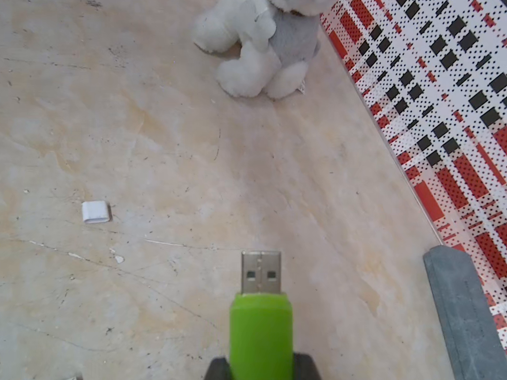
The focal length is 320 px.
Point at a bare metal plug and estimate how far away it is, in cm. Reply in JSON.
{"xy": [260, 273], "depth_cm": 9.7}
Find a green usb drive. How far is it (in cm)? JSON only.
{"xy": [260, 336], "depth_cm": 8.9}
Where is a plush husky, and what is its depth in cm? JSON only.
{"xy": [273, 10], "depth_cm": 36.4}
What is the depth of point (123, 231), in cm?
28.2
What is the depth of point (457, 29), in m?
0.50
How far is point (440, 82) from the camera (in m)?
0.53
